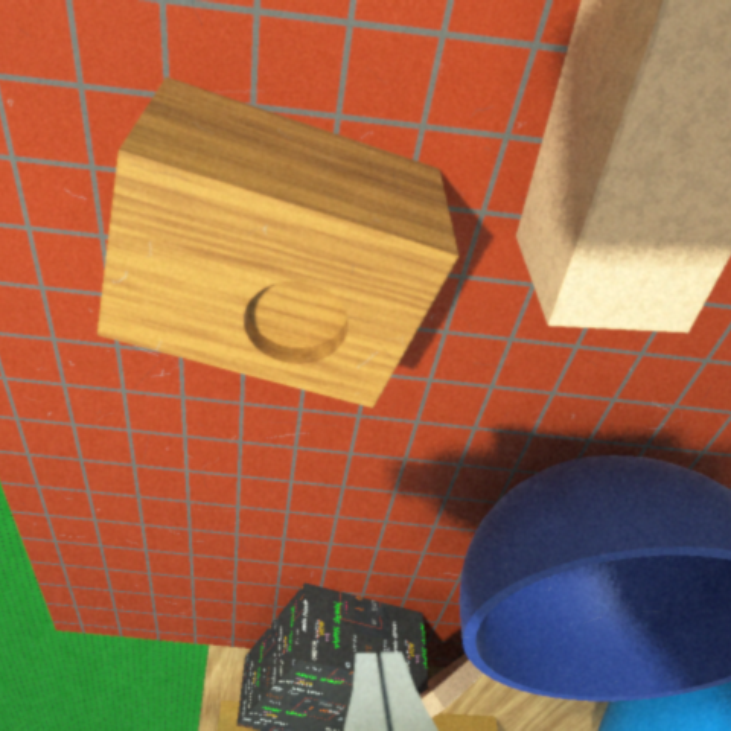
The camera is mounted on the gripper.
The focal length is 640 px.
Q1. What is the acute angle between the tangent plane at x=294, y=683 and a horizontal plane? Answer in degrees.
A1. 0

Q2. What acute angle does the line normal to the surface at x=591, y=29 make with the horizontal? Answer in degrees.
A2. 0

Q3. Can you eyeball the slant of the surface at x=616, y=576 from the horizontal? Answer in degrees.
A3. 49

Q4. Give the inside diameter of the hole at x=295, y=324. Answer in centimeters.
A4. 2.7

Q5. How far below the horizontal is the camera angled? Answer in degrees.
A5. 48

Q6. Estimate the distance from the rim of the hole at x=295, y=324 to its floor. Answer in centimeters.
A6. 0.7

